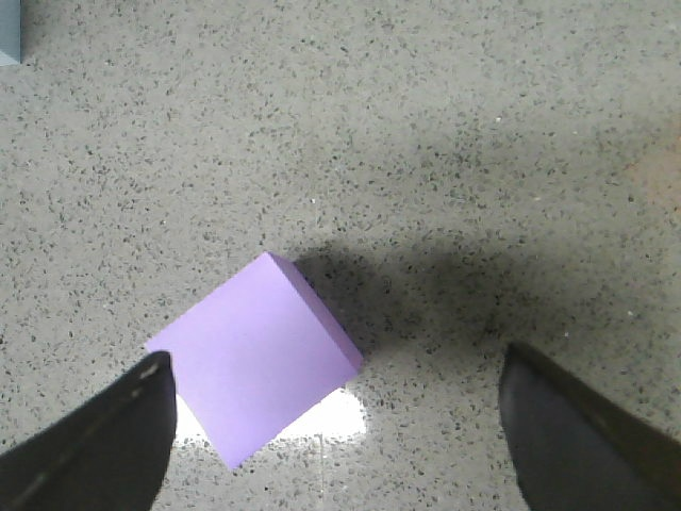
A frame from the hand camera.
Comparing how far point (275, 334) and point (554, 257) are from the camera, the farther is point (554, 257).
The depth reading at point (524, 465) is 10.5 cm.
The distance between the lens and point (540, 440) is 9.8 cm.
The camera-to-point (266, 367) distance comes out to 19.9 cm.
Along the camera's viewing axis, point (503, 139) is 26.3 cm out.
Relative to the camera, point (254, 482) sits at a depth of 25.4 cm.
